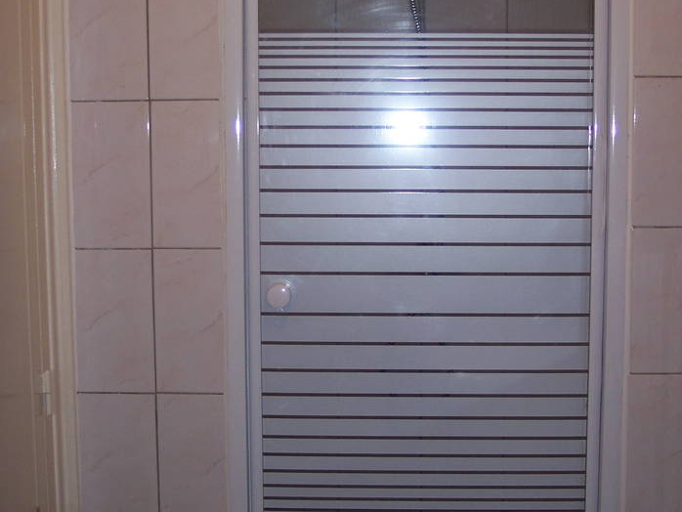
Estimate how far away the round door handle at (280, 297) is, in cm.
196.5
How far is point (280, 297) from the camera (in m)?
1.95
